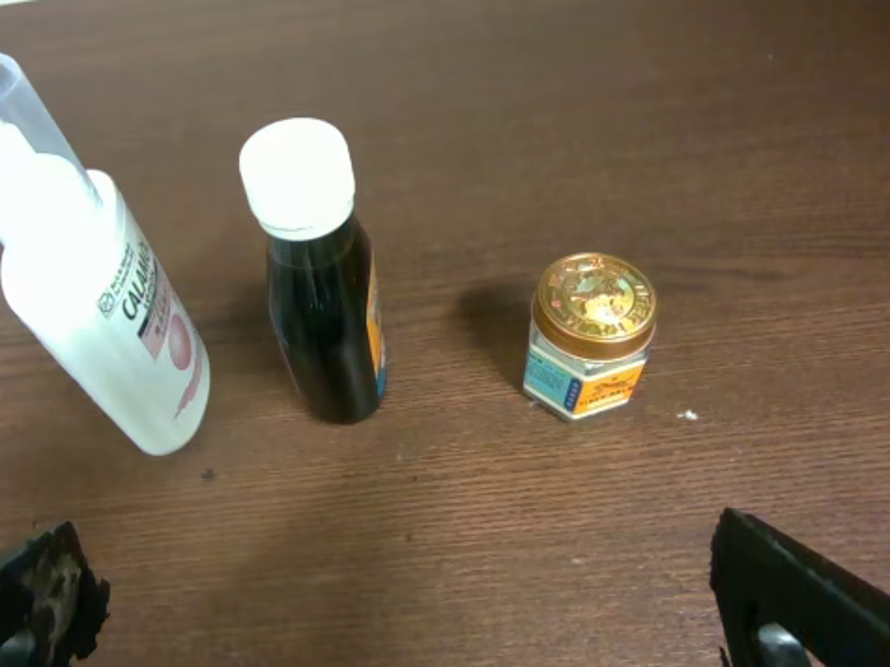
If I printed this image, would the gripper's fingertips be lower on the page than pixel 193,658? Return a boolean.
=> False.
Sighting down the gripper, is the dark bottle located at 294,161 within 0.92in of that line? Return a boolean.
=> False
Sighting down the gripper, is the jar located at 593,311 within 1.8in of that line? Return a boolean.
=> False
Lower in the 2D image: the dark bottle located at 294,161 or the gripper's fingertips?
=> In the 2D image, the gripper's fingertips appear lower than the dark bottle located at 294,161.
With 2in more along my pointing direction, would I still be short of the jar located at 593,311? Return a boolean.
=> True
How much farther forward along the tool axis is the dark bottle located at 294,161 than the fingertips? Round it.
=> Estimated 4in.
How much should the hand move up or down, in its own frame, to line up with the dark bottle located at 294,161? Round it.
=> It's 2in up.
